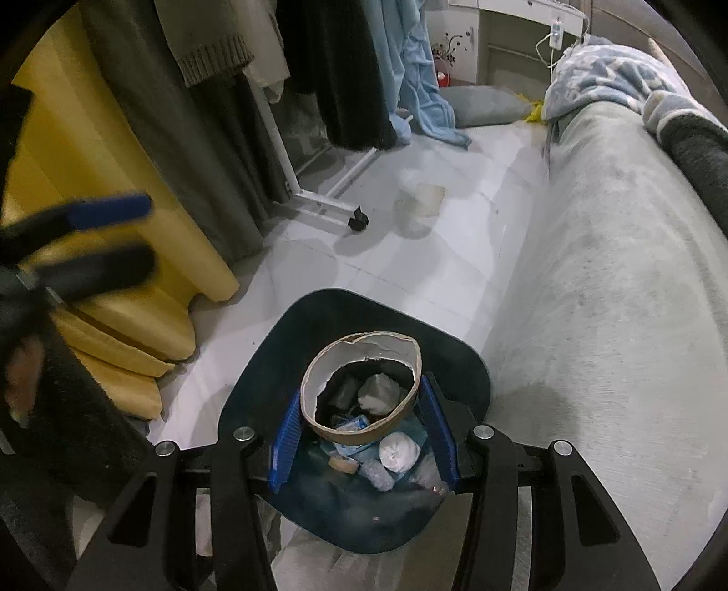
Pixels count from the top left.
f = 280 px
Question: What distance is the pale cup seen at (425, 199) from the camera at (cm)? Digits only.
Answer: 71.5

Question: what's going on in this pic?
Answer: A gripper is holding a pale cup over a dark bin with some trash in it, next to a bed with a grey cover.

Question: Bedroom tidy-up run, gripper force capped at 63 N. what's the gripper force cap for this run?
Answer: The gripper force is capped at 63 N.

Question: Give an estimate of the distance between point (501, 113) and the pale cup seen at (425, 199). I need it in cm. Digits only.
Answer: 67.1

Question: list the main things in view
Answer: gripper, paper cup, dark bin, bed, clothes rack, curtains

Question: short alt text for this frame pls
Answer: Gripper holding a paper cup above a bedroom trash bin

